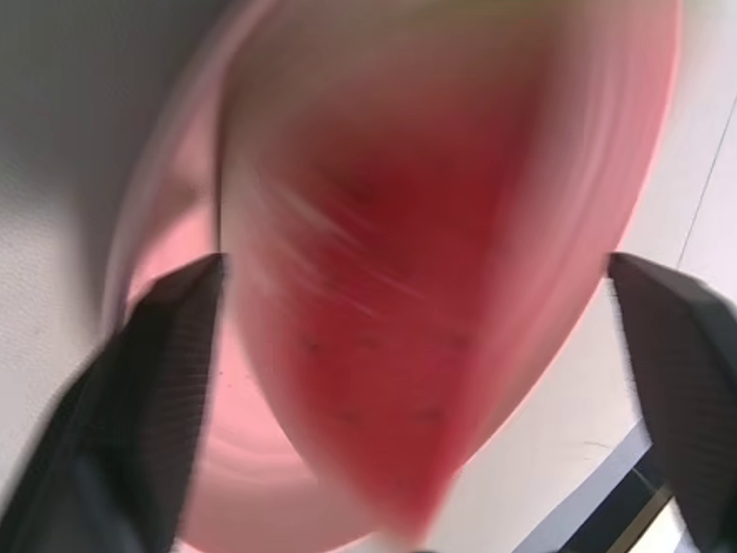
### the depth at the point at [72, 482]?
7.4 centimetres

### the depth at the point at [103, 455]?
7.8 centimetres

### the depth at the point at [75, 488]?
7.4 centimetres

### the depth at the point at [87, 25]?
10.0 centimetres

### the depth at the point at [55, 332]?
12.4 centimetres

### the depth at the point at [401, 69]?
13.6 centimetres

